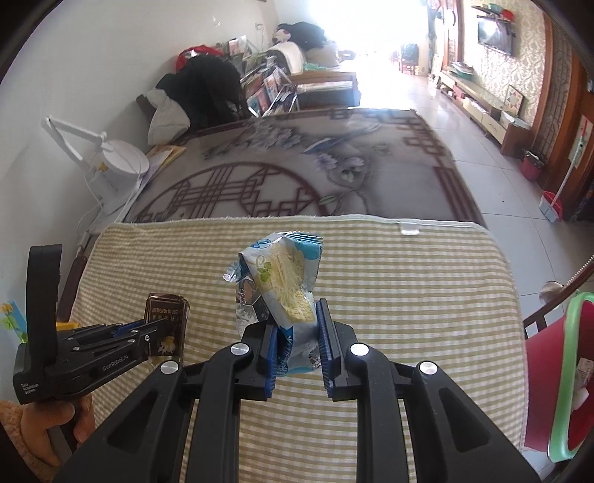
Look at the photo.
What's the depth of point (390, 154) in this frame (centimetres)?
36.7 cm.

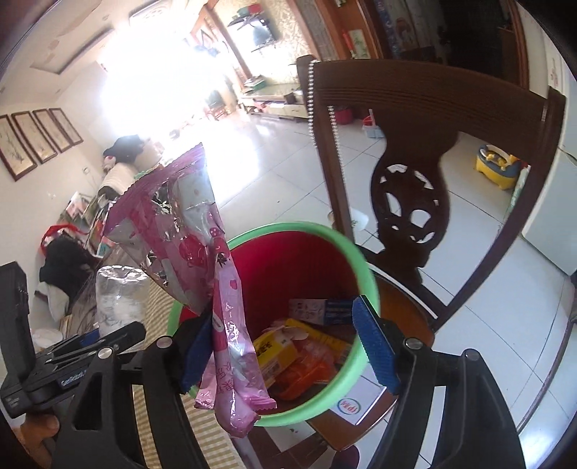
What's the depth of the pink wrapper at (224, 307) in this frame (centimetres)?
9.8 cm.

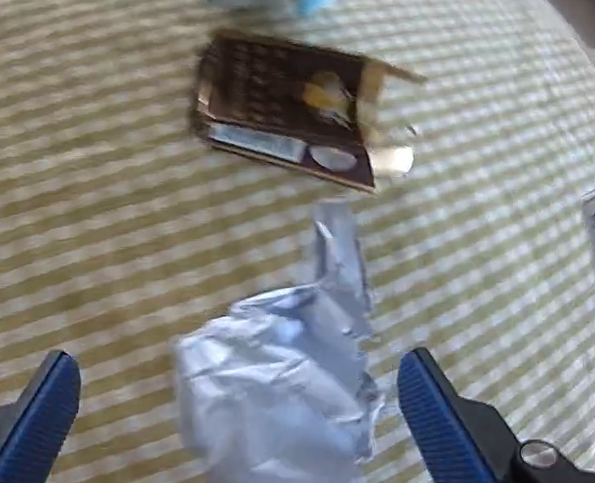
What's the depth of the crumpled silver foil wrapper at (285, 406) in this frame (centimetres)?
12.4 cm.

